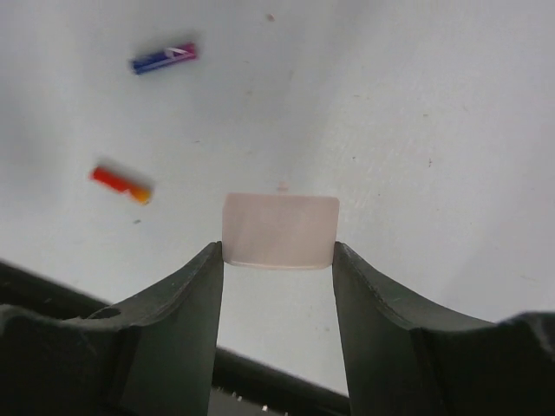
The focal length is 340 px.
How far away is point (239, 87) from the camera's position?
0.228 metres

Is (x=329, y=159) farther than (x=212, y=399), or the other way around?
(x=212, y=399)

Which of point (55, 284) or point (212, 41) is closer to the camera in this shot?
point (212, 41)

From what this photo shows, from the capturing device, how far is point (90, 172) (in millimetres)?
249

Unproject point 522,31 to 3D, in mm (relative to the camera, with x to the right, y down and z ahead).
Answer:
(153, -113, 212)

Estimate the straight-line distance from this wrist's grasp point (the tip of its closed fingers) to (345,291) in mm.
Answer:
44

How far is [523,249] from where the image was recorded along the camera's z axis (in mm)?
255

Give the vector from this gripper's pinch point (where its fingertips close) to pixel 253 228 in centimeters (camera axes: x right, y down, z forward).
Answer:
(-1.0, -0.9, -0.5)

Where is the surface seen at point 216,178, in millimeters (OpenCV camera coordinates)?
(-47, -23, 248)

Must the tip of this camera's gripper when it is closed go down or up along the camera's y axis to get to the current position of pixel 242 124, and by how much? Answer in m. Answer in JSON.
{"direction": "up", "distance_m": 0.077}

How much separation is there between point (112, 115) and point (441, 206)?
24.5cm

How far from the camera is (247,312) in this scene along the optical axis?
0.281 meters

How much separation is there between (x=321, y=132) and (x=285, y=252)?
11.6cm

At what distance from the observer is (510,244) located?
0.835 feet

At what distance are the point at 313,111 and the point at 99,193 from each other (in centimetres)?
17.0

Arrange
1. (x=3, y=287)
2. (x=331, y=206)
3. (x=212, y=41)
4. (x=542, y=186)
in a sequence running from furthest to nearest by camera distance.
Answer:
1. (x=3, y=287)
2. (x=542, y=186)
3. (x=212, y=41)
4. (x=331, y=206)

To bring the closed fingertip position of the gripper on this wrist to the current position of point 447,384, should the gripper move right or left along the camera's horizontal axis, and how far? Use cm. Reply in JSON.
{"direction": "right", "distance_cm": 2.7}

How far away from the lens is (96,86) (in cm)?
23.1

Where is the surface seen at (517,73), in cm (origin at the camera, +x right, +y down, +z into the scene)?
(15.5, -9.0, 22.0)

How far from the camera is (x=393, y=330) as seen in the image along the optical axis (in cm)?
6.6

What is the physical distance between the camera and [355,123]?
0.233 m

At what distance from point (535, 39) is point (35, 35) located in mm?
325

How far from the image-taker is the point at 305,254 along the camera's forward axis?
5.84 inches

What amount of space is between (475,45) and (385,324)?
0.723ft

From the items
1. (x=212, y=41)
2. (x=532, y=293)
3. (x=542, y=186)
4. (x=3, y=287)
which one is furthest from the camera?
(x=3, y=287)

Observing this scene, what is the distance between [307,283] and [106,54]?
0.718ft

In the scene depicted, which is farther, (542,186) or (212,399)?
(212,399)
